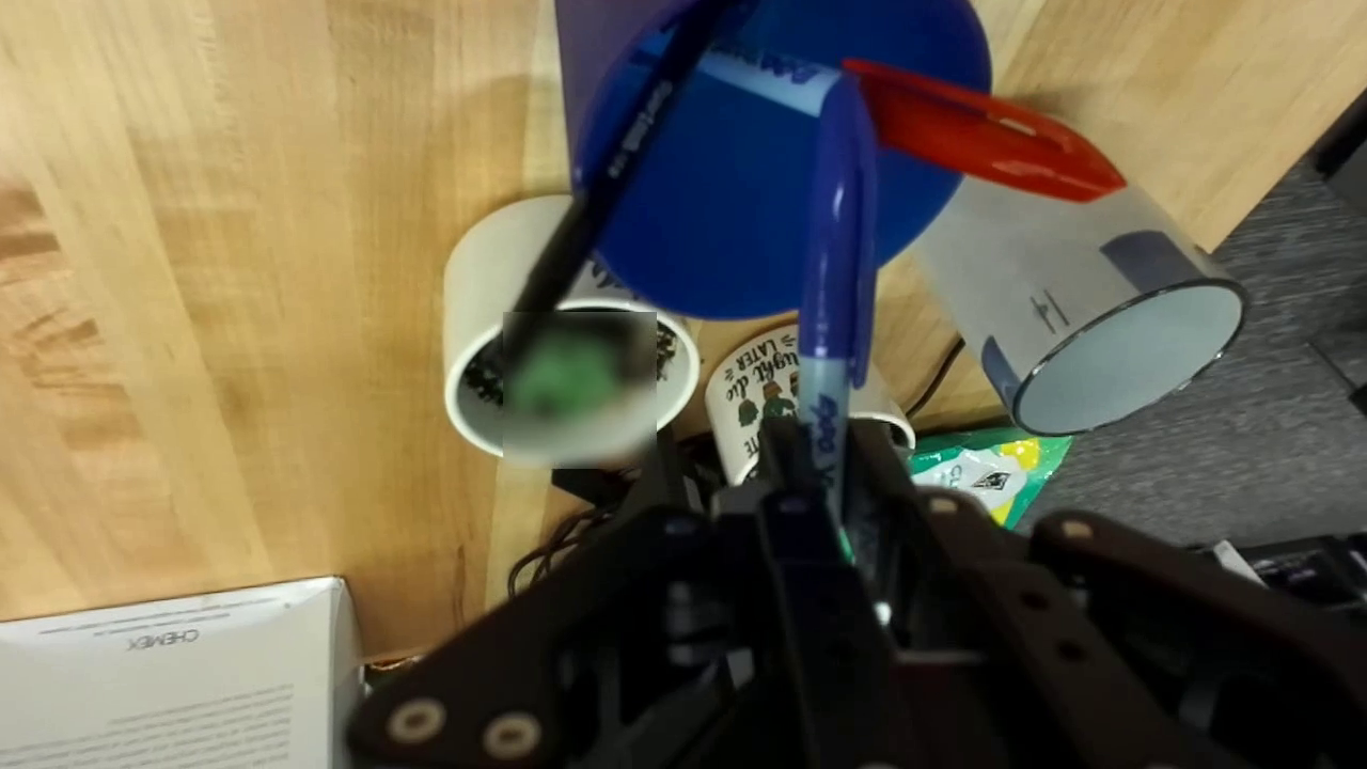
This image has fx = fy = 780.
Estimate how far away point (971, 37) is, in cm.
14.0
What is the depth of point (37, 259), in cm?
22.4
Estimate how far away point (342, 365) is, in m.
0.286
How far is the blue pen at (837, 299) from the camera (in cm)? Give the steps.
True size ≈ 1.3 cm
Opposite edges: (802, 297), (872, 302)
Size in pixels = √((872 - 802)² + (302 - 297)²) = 70 px
Depth = focal length × true size / size in pixels = 780 × 1.3 / 70 = 14.5 cm
